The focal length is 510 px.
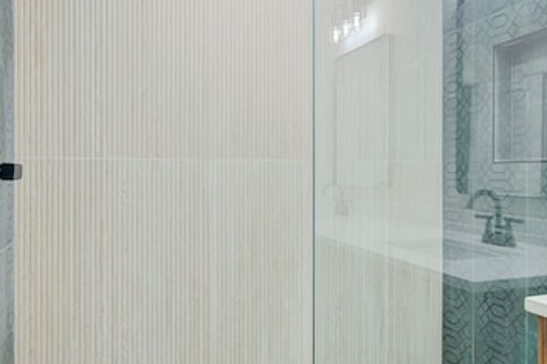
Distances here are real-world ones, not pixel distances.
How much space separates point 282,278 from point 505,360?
0.90 meters

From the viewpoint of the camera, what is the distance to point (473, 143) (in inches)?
57.2

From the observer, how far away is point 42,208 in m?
1.88

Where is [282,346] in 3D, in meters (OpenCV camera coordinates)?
(0.04, 0.68, 2.17)

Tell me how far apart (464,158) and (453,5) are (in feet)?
1.46

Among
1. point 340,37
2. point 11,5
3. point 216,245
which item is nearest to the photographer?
point 340,37

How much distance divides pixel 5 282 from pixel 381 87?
1334 millimetres

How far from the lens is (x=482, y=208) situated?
1480mm

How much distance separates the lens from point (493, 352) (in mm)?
1620

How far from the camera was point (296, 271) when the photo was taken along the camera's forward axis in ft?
7.13

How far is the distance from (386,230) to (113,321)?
114 cm

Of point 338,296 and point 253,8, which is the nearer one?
point 338,296

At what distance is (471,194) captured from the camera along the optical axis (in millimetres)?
1473

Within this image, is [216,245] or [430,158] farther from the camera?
[216,245]

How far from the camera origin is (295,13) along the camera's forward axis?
2.13 m

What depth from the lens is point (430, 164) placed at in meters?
1.45

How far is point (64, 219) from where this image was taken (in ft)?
6.26

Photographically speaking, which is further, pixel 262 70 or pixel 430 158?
pixel 262 70

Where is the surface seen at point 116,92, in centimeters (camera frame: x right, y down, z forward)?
(-59, -34, 194)

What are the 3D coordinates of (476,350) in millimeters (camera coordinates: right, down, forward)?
(652, 539, 1636)

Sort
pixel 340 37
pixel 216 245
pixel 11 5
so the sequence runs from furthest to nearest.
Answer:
pixel 216 245
pixel 11 5
pixel 340 37

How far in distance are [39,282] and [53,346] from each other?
0.24 metres

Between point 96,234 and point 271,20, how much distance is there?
110 cm
